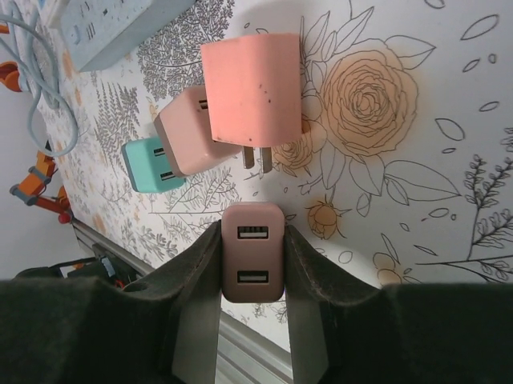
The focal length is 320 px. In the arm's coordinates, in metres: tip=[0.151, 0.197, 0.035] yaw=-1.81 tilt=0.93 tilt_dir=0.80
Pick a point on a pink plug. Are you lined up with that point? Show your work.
Pink plug: at (252, 264)
Spot straight below the gripper: (290, 214)
Gap right in the picture ≈ 0.018 m (measured parallel to the ground, though from here the point appears left of the landing spot)
Gap up in the picture ≈ 0.000 m
Picture right, in the arm's axes = (cos(yaw), sin(yaw)) = (cos(-1.81), sin(-1.81)) = (-0.237, -0.972)
Picture up, in the arm's axes = (-sin(yaw), cos(yaw)) = (0.972, -0.237)
Move = gap right × picture right + gap up × picture up = 0.018 × (-0.237, -0.972) + 0.000 × (0.972, -0.237) = (-0.004, -0.017) m
New position = tip + move = (0.151, 0.197) + (-0.004, -0.017) = (0.147, 0.180) m
Length of the move = √((-0.004)² + (-0.017)²) = 0.017 m
Lined up (within 0.02 m)? 0.017 < 0.02, so yes
